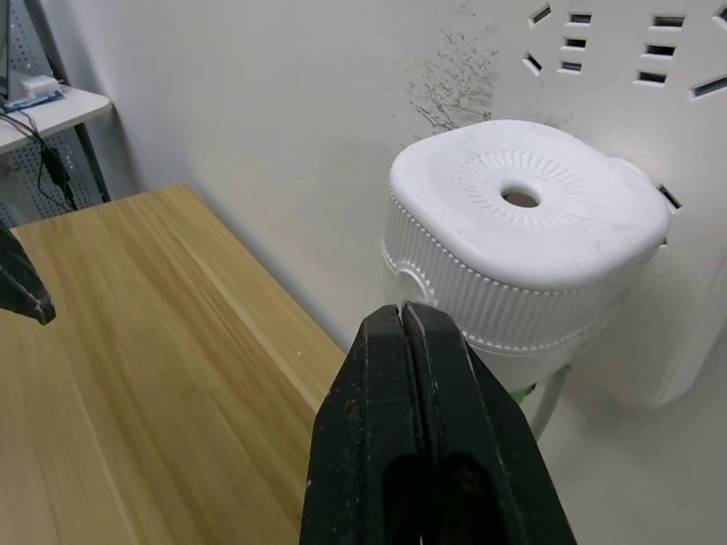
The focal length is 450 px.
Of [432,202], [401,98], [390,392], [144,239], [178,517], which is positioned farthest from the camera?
[144,239]

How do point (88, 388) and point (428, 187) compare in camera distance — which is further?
point (88, 388)

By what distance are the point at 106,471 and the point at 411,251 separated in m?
0.331

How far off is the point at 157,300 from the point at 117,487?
0.624ft

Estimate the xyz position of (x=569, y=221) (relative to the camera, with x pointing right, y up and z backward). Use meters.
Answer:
(0.042, 0.010, -0.091)

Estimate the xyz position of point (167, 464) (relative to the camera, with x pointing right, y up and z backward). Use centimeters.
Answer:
(-14.5, -14.2, -32.3)

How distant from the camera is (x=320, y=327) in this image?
0.449 meters

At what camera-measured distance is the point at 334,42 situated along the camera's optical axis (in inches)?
10.17

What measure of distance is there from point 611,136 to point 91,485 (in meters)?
0.373

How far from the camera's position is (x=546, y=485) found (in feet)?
0.192

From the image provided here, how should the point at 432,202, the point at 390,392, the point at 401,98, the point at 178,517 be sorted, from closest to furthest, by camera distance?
1. the point at 390,392
2. the point at 432,202
3. the point at 401,98
4. the point at 178,517

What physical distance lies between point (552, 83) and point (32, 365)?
451 mm

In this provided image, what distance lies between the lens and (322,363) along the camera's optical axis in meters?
0.398

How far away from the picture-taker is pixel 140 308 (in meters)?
0.440

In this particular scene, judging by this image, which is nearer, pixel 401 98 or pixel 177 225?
pixel 401 98

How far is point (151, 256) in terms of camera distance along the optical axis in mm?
503

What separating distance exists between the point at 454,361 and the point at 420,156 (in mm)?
57

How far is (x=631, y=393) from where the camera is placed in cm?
13.4

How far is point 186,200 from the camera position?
0.599m

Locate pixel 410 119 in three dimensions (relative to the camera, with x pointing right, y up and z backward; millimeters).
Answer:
(23, 76, -224)

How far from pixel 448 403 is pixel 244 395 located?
338 mm

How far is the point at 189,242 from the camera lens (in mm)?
526

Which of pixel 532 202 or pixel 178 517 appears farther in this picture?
pixel 178 517
